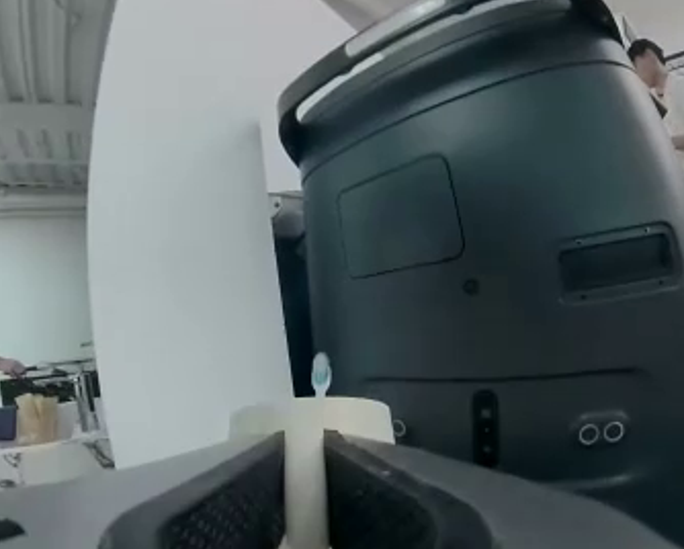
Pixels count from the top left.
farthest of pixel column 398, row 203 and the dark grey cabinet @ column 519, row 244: Pixel column 398, row 203.
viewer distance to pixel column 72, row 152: 236.9 centimeters.
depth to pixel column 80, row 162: 251.4 centimeters.
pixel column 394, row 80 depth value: 35.2 centimeters.
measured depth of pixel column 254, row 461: 8.3 centimeters.
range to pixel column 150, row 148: 32.4 centimeters.
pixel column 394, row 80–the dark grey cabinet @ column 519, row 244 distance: 24.6 centimeters.
